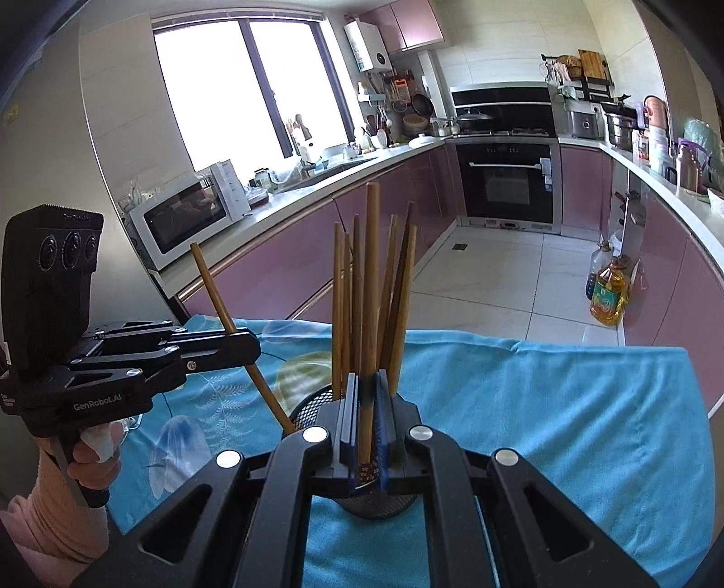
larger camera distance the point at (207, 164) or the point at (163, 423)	The point at (207, 164).
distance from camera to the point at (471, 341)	31 cm.
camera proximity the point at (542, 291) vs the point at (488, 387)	The point at (488, 387).
